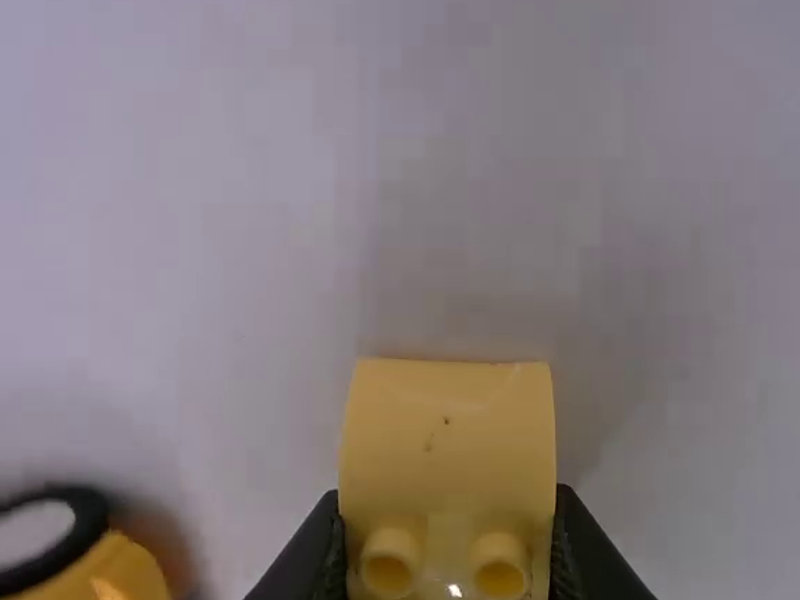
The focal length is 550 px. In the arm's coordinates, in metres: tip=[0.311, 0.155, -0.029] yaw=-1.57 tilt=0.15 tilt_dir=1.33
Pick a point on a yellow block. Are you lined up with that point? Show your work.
Yellow block: at (445, 430)
Spot straight below the gripper: (450, 519)
Error right in the picture ≈ 0.000 m
Error up in the picture ≈ 0.023 m
Picture right, in the arm's axes = (cos(yaw), sin(yaw)) = (cos(-1.57), sin(-1.57)) = (0.001, -1.000)
Picture up, in the arm's axes = (-sin(yaw), cos(yaw)) = (1.000, 0.001)
Move = error right * picture right + error up * picture up = 0.000 * (0.001, -1.000) + 0.023 * (1.000, 0.001) = (0.023, 0.000) m
Target = tip + move = (0.311, 0.155) + (0.023, 0.000) = (0.334, 0.155) m
Length of the move = sqrt(0.023^2 + 0.000^2) = 0.023 m
Lined up (within 0.02 m)? 0.023 >= 0.02, so no
